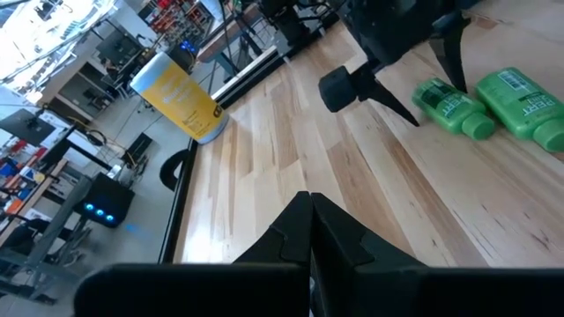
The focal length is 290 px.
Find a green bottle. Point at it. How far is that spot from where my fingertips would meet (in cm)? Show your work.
Where the fingertips would meet: pixel (310, 211), depth ≈ 11.0 cm
Green bottle: pixel (527, 108), depth ≈ 23.4 cm
Forward = object depth − fingertip depth = 23.4 − 11.0 = 12.4 cm
Right of the fingertips ≈ 19.1 cm
Down from the fingertips ≈ -6.3 cm
Distance = √(forward² + right² + down²) = √(12.4² + 19.1² + (-6.3)²) = 23.6 cm
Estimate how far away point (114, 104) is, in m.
5.272
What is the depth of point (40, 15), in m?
4.403
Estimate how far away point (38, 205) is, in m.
3.370
